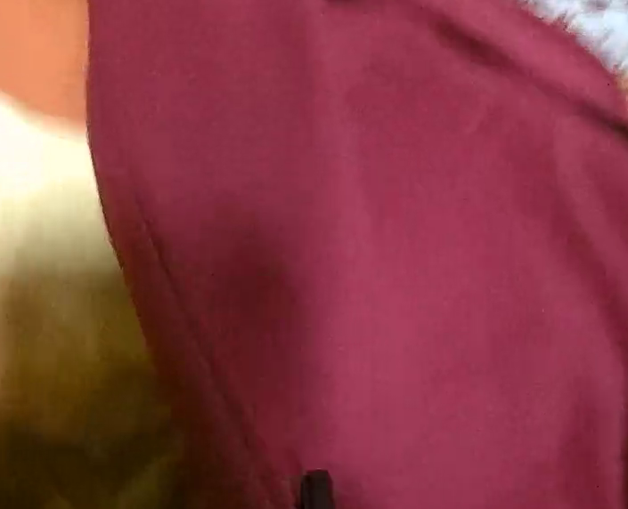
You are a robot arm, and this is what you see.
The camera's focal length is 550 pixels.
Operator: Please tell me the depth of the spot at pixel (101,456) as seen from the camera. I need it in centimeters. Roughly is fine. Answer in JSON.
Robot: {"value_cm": 13}
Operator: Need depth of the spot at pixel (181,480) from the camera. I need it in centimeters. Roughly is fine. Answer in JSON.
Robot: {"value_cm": 13}
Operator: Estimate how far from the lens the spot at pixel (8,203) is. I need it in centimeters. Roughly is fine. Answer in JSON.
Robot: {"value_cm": 14}
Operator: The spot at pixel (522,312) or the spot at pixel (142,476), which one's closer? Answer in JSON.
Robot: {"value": "spot at pixel (142,476)"}
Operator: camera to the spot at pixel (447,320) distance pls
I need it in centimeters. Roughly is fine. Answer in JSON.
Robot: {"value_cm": 16}
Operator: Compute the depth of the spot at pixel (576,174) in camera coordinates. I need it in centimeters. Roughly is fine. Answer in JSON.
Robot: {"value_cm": 22}
